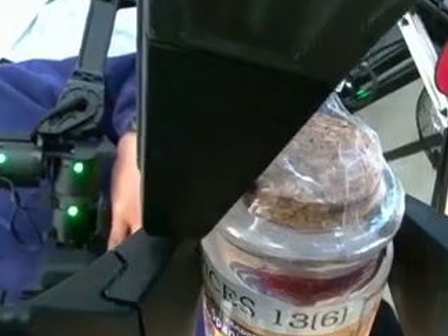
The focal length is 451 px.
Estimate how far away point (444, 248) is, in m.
0.074
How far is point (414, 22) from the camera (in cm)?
54.4
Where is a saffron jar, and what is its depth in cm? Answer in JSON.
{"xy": [299, 266], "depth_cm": 7.6}
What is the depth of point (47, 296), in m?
0.061
